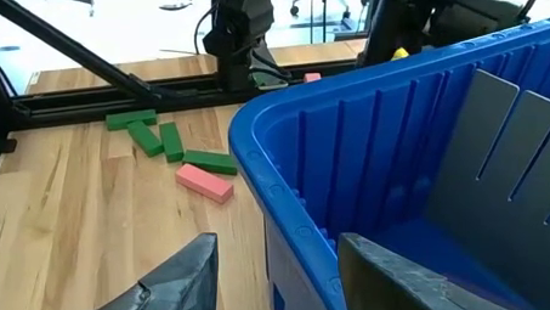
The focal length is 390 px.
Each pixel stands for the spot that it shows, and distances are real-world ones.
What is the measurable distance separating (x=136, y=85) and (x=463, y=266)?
492 millimetres

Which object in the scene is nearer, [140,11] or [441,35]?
[441,35]

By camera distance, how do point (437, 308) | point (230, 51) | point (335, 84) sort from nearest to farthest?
point (437, 308) → point (335, 84) → point (230, 51)

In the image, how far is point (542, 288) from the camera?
0.364m

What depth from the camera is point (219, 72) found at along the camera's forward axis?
0.635m

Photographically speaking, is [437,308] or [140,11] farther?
[140,11]

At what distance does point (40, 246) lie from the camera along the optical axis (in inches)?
16.26

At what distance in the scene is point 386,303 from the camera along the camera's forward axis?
77 millimetres

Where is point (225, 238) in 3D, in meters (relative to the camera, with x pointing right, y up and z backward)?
(-0.057, -0.095, -0.437)

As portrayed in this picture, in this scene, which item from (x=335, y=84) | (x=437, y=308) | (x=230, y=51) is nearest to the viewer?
(x=437, y=308)

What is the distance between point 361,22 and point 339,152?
276.8cm

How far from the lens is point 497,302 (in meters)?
0.382

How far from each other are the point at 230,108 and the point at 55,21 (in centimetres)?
269.3

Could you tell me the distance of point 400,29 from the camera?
0.455m

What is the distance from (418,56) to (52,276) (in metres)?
0.408

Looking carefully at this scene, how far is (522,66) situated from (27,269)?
1.728 feet

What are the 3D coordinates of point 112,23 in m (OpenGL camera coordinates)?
(-1.134, 0.912, -2.699)

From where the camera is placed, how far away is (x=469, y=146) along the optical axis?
0.378 metres

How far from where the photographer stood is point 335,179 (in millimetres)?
346

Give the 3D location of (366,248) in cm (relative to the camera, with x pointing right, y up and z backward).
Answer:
(2.1, -2.2, -9.3)

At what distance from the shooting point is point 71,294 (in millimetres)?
371

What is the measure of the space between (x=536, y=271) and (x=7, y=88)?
68.7 centimetres

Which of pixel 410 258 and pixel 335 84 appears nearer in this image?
pixel 335 84
